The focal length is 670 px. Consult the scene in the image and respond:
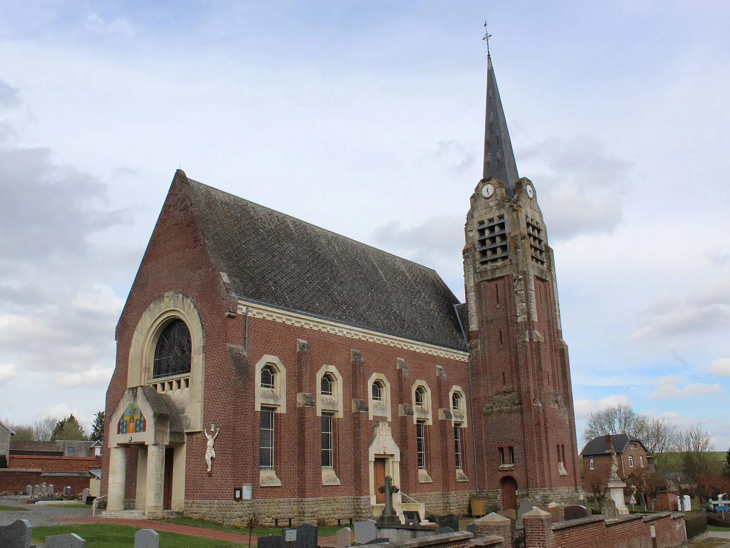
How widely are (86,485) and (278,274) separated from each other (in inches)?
828

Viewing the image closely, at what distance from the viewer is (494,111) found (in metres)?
43.3

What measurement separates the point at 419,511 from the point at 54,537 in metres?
18.5

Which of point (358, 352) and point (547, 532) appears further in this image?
point (358, 352)

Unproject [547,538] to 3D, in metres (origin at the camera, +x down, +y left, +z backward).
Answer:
(5.99, -4.14, -15.09)

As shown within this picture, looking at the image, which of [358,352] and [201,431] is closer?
[201,431]

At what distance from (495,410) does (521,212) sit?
11.3 metres

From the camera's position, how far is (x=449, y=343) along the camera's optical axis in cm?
3749

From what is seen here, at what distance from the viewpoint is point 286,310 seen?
1072 inches

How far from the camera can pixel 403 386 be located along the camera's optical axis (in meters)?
32.2

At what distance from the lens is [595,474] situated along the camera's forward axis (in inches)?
2902

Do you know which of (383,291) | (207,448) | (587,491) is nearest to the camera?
(207,448)

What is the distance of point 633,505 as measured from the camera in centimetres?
5018

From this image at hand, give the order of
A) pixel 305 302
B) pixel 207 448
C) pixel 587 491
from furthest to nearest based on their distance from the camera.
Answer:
pixel 587 491 → pixel 305 302 → pixel 207 448

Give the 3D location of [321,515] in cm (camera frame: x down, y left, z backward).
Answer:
(946, 169, -2608)

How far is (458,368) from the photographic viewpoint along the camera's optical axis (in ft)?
123

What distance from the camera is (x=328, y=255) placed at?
34379 millimetres

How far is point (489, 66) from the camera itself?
4471 cm

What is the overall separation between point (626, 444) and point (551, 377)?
44528 millimetres

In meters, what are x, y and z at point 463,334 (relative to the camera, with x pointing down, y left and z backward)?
(3.63, -5.96, -40.08)

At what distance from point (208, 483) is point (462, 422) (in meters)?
16.7

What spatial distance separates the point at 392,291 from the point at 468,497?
1163cm

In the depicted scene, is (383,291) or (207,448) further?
(383,291)
